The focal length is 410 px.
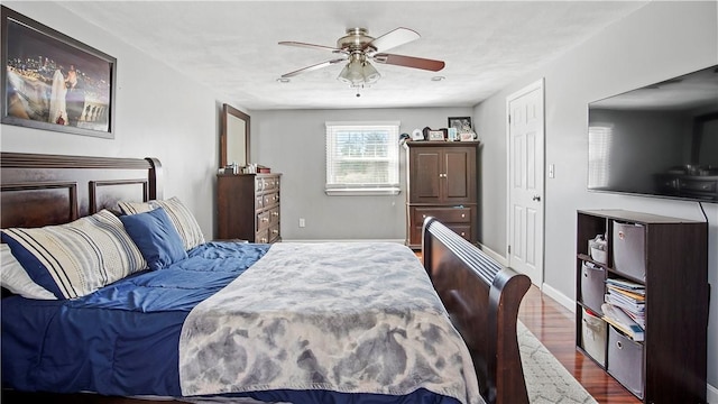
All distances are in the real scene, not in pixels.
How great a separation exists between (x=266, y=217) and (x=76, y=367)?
370 cm

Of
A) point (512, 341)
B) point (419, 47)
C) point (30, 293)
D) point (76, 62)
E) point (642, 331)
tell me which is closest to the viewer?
point (512, 341)

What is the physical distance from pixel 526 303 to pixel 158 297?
307cm

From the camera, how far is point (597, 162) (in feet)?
9.59

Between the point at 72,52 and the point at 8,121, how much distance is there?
709 millimetres

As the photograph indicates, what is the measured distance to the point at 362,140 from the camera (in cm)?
646

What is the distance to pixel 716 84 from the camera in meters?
1.97

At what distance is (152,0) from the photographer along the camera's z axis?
8.12 feet

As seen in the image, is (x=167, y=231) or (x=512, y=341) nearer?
(x=512, y=341)

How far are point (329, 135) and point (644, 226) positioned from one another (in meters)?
4.91

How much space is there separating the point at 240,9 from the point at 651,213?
9.32 feet

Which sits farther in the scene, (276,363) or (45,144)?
(45,144)

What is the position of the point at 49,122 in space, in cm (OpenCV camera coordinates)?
(-181, -46, 240)

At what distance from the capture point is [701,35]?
214 centimetres

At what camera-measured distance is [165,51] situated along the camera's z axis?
3.42m

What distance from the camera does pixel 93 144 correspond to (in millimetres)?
2807

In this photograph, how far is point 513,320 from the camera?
55.9 inches

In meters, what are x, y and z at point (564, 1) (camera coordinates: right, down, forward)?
(1.27, -1.23, 2.52)

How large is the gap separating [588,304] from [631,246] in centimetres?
58

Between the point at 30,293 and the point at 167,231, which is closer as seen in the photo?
the point at 30,293

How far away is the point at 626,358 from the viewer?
7.43 feet

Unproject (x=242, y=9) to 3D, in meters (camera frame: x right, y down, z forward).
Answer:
(-0.74, -1.23, 2.61)

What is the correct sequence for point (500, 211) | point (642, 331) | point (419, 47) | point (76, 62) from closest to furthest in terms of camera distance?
1. point (642, 331)
2. point (76, 62)
3. point (419, 47)
4. point (500, 211)
